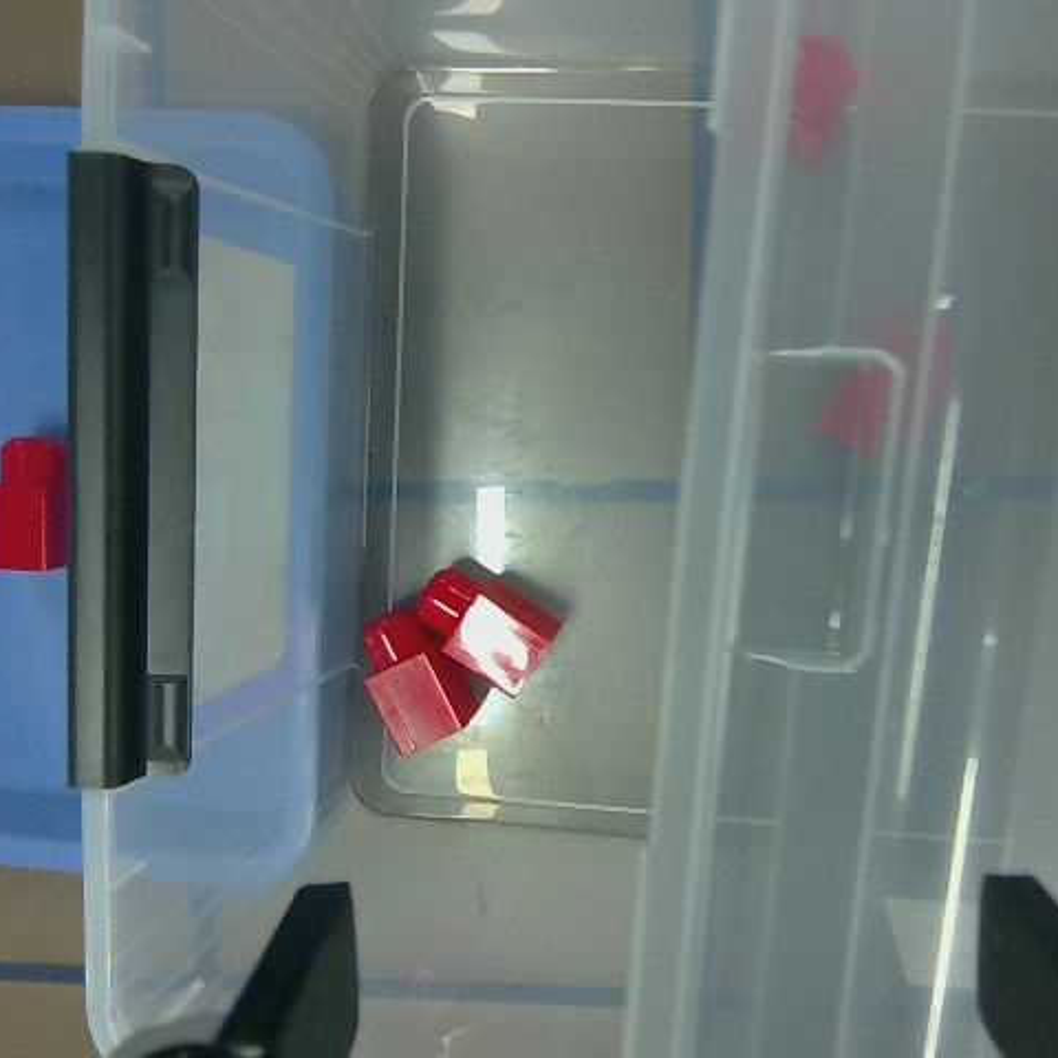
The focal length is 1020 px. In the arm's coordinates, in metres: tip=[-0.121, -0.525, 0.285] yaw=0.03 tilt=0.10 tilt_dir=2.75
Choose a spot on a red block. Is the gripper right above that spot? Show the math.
Red block: at (25, 530)
Where the gripper would land: (673, 616)
Gap right in the image ≈ -0.273 m
Gap up in the image ≈ 0.045 m
Image right, in the arm's axes = (cos(yaw), sin(yaw)) = (cos(0.03), sin(0.03)) = (1.000, 0.030)
Image up, in the arm's axes = (-sin(yaw), cos(yaw)) = (-0.030, 1.000)
Move = gap right × image right + gap up × image up = -0.273 × (1.000, 0.030) + 0.045 × (-0.030, 1.000) = (-0.274, 0.037) m
Goal = tip + move = (-0.121, -0.525) + (-0.274, 0.037) = (-0.395, -0.488) m
Length of the move = √((-0.274)² + 0.037²) = 0.276 m
Lined up (within 0.02 m)? 0.276 ≥ 0.02, so no
